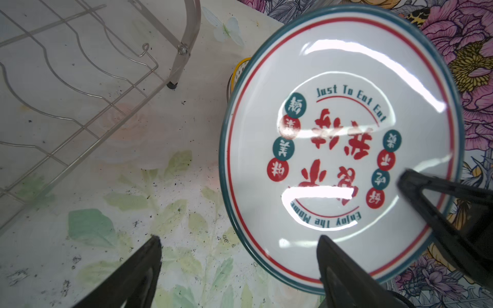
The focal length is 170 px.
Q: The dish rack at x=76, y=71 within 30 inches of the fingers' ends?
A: yes
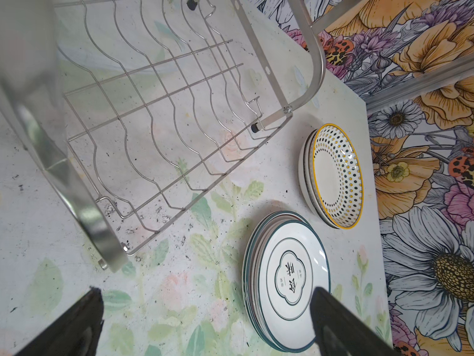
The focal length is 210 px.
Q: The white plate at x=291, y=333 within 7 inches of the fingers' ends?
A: no
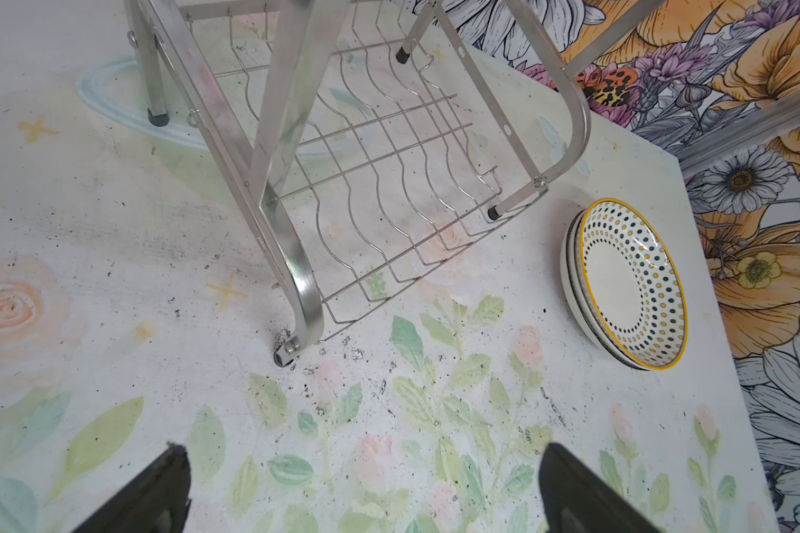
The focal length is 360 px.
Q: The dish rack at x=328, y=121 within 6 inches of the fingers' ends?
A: no
